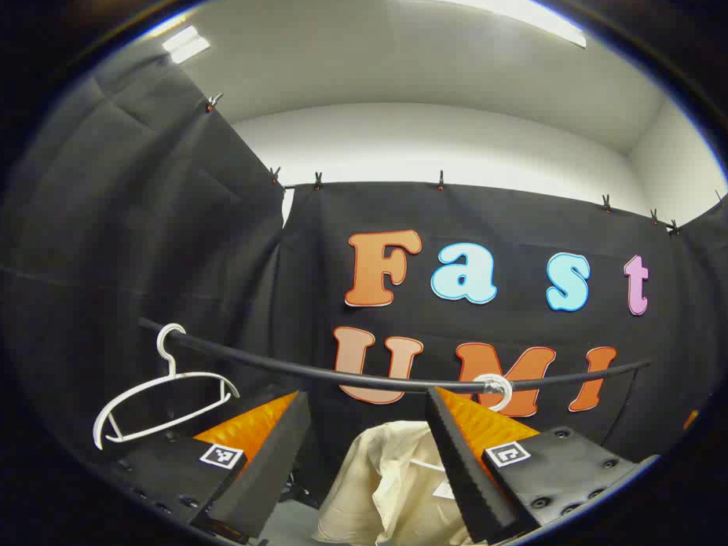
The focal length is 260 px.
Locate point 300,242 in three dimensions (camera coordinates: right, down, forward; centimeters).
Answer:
(-27.4, -15.0, 105.0)

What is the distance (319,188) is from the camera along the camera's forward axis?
1134mm

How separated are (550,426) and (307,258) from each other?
1.320 meters

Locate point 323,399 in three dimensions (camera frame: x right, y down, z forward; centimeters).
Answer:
(-16.2, 56.3, 86.4)

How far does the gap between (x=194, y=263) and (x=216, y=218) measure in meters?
0.186

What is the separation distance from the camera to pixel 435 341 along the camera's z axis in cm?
76.6

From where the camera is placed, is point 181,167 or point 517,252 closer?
point 181,167

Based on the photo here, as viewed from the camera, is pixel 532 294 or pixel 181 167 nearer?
pixel 181 167

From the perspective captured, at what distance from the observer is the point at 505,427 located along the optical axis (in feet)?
0.269

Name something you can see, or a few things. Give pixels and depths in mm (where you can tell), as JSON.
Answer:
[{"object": "white hanger hook", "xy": [494, 391]}, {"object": "black rail", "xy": [337, 375], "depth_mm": 249}, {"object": "cream garment", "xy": [392, 485]}, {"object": "empty white hanger", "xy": [165, 391]}]

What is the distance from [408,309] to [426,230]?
354 mm

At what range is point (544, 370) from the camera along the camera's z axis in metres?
0.666

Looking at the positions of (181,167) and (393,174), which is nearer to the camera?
(181,167)

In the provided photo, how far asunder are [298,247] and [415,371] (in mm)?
727

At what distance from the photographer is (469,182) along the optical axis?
1007 millimetres

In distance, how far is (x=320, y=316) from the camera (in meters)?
0.927

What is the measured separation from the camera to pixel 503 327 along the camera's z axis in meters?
0.728

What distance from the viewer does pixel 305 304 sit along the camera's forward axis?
3.172ft
